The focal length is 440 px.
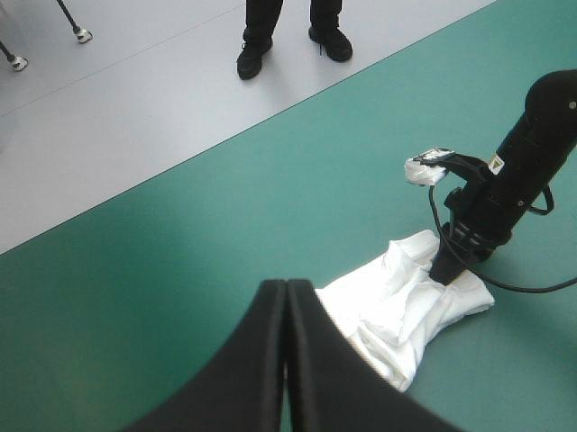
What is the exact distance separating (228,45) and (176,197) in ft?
5.832

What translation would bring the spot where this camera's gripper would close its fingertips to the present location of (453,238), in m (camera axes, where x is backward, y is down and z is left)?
(-0.347, 0.016, -0.175)

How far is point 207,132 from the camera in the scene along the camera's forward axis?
1933 millimetres

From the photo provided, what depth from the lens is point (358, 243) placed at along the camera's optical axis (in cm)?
57.9

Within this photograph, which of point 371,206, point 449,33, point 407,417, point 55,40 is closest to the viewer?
point 407,417

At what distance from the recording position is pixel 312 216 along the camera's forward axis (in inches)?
24.24

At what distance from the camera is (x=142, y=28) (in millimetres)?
2492

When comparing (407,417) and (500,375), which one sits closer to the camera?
(407,417)

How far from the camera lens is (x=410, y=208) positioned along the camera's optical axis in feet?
1.958

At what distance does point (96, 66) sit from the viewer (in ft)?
7.737

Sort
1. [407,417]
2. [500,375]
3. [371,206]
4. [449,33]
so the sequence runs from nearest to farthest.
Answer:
[407,417], [500,375], [371,206], [449,33]

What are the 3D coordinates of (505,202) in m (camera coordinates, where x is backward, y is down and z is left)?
(-0.417, 0.008, -0.205)

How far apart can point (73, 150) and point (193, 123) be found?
0.548 metres

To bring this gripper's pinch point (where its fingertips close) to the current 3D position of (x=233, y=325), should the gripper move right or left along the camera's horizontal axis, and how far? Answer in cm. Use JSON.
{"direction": "left", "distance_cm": 6.3}

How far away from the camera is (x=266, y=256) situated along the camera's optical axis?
59.0 cm

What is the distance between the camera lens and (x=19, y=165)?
2.001m

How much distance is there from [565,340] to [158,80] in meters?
2.086

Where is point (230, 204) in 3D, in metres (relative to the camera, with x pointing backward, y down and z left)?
(-0.653, 0.016, 0.080)

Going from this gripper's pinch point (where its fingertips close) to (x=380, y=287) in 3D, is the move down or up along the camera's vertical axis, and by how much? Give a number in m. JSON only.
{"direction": "down", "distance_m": 0.076}

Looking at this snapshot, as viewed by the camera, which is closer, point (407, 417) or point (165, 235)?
point (407, 417)

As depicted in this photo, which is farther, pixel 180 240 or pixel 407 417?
pixel 180 240

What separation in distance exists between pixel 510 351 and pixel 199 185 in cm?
46.0

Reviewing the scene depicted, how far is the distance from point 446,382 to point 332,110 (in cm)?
43.8

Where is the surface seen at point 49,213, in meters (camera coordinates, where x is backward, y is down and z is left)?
(-1.796, 0.080, 0.940)

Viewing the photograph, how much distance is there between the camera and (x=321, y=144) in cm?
69.3

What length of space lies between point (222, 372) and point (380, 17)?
2.346m

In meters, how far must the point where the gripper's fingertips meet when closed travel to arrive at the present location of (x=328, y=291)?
0.417
